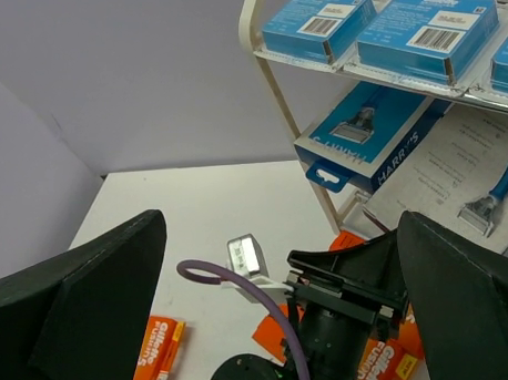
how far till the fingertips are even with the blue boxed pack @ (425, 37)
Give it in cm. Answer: 19 cm.
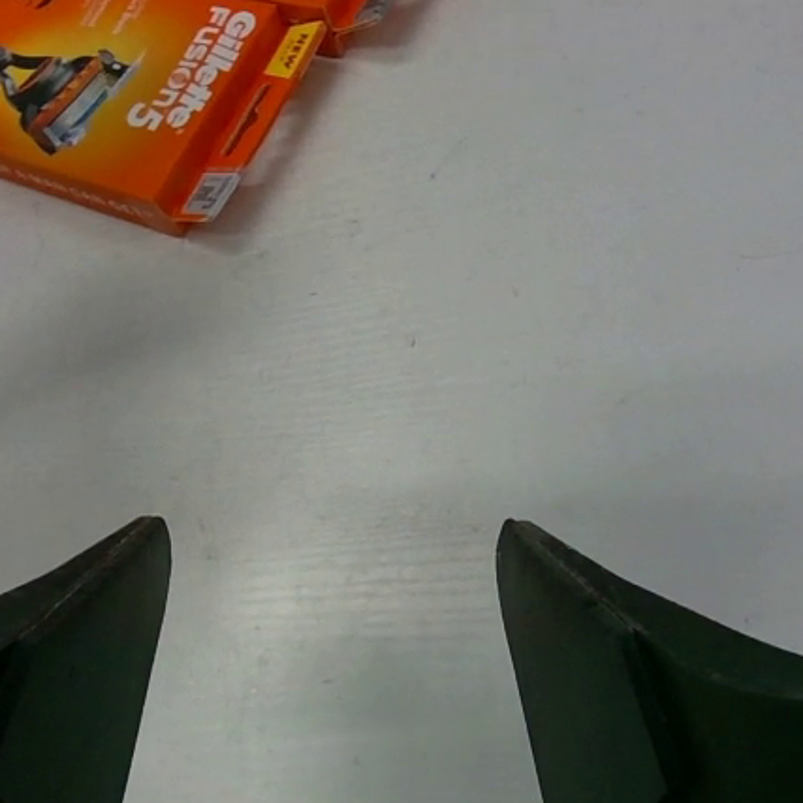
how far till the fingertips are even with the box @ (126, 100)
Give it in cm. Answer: 21 cm.
